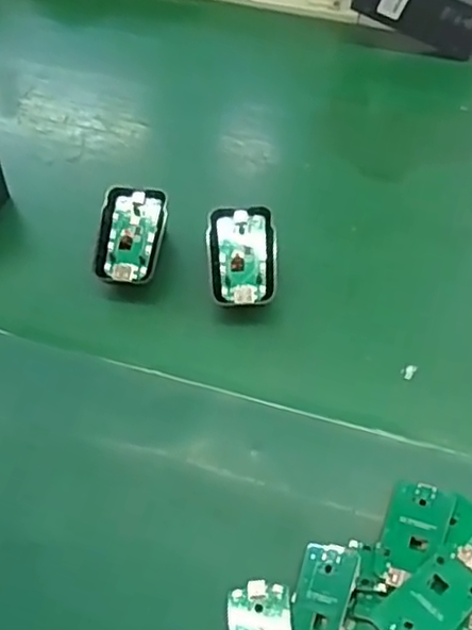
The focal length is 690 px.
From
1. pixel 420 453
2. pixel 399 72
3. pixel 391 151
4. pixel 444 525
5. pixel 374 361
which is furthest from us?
pixel 399 72

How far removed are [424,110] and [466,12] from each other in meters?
0.091

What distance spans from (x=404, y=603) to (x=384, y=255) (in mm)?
238

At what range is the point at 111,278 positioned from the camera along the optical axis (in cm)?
46.9

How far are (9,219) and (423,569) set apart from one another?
0.391m

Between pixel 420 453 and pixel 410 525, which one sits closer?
pixel 410 525

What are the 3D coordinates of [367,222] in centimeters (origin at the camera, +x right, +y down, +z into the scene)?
(9.6, -6.7, 49.7)

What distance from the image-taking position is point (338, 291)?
46.6 centimetres

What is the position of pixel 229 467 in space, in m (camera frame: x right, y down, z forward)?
(-0.003, 0.088, 0.396)

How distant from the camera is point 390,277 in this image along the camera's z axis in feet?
1.543

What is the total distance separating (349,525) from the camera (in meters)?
0.370

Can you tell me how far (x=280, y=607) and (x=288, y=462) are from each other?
0.078 metres

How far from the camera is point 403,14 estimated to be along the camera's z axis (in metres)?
0.581

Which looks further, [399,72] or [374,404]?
[399,72]

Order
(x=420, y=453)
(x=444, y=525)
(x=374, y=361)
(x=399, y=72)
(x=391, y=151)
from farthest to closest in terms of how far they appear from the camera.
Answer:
(x=399, y=72), (x=391, y=151), (x=374, y=361), (x=420, y=453), (x=444, y=525)

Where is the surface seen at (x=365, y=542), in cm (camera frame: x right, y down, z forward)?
(6.9, 12.1, 36.3)

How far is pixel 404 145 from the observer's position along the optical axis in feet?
1.769

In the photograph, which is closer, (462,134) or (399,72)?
(462,134)

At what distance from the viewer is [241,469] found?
39.5 centimetres

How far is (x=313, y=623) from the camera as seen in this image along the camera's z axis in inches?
13.44

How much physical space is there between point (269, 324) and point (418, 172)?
17.7cm

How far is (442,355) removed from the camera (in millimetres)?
434

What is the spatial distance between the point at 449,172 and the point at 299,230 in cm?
13.3
